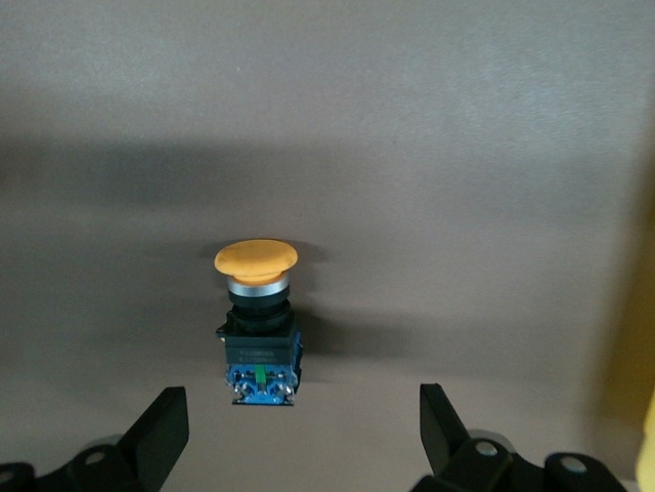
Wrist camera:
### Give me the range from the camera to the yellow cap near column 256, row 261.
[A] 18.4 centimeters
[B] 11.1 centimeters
A

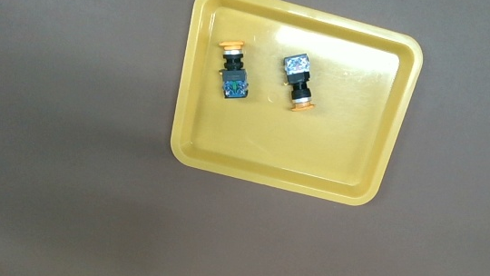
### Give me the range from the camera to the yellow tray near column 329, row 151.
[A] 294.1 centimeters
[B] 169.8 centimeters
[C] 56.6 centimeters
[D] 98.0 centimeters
C

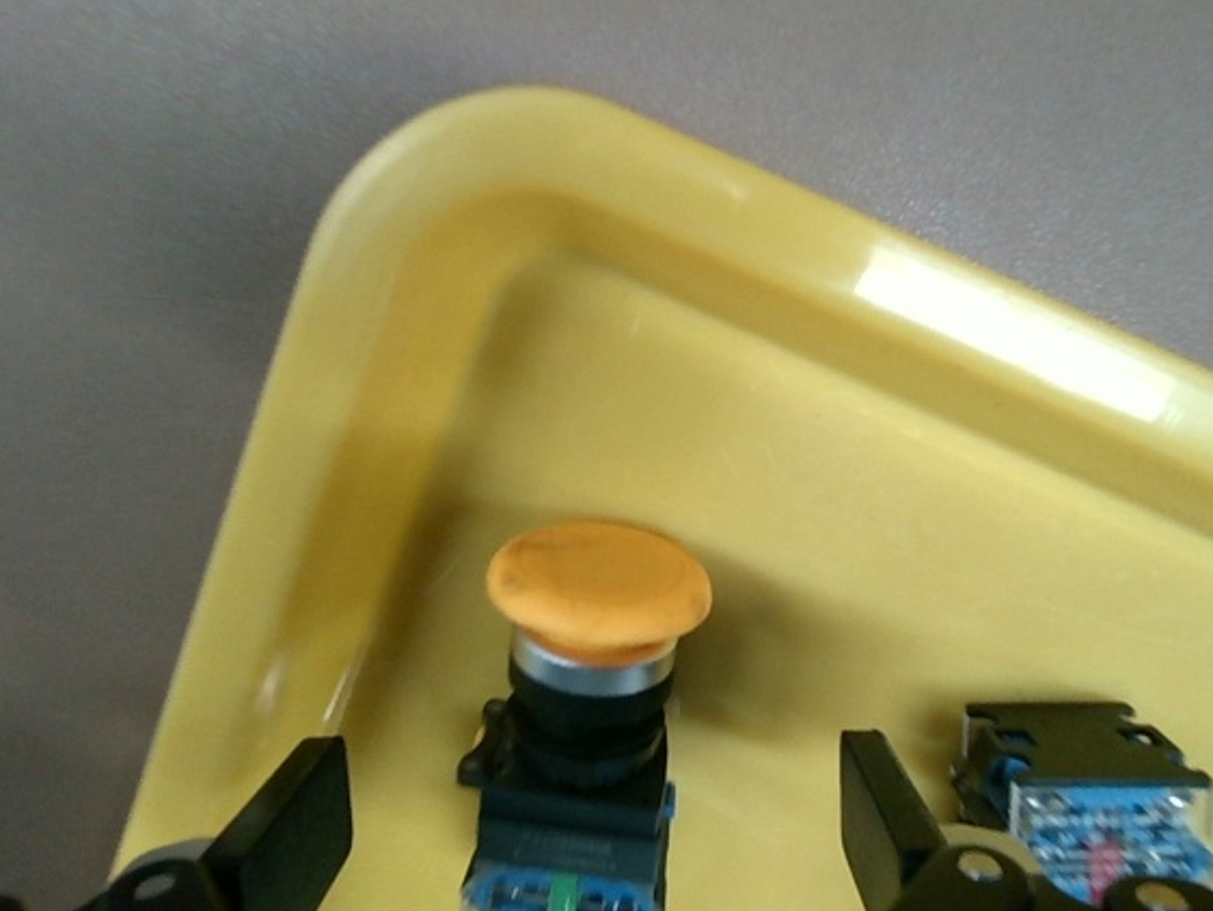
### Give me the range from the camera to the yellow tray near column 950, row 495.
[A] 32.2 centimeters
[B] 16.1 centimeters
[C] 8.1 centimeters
B

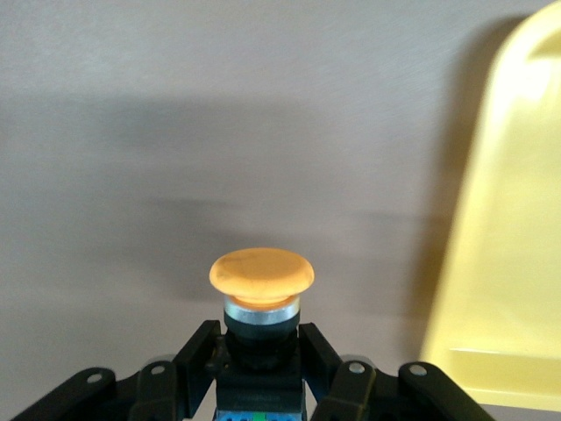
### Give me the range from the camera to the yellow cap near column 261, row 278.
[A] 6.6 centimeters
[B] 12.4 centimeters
B

